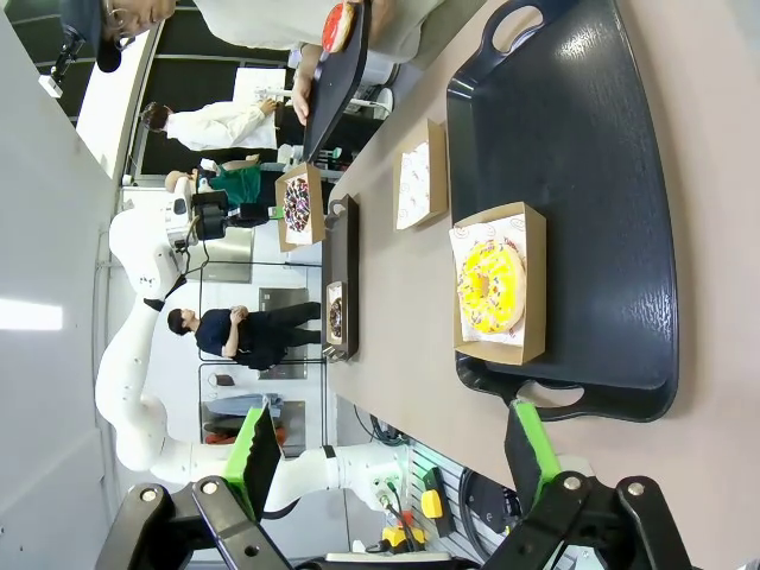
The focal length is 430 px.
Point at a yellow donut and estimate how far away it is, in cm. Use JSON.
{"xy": [492, 276], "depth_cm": 40.1}
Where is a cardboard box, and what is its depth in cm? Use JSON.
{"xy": [500, 353], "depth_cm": 38.8}
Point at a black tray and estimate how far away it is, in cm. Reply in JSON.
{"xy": [552, 133], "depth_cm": 36.5}
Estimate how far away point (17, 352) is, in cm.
191.4
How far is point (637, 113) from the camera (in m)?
0.271
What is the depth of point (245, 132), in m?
2.195
